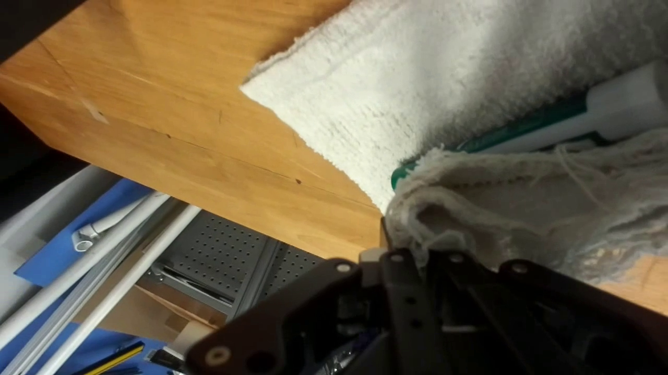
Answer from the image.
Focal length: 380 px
(1) Could you estimate how much farther the surface at column 358, row 165 is from the camera than the surface at column 636, row 176?
Solution: 9.7 cm
(2) Could you estimate how much farther the surface at column 39, row 274 is from the camera than the surface at column 206, row 121?
Solution: 79.1 cm
(3) Could you estimate how much farther the surface at column 11, row 273 is from the camera than the surface at column 506, row 123?
Solution: 88.0 cm
(4) Need depth of the surface at column 557, row 54 from the camera.
Solution: 14.0 cm
(5) How far would I have to move to get from the surface at column 11, row 273 to the surface at column 506, row 123 in a straight line?
Solution: 133.0 cm
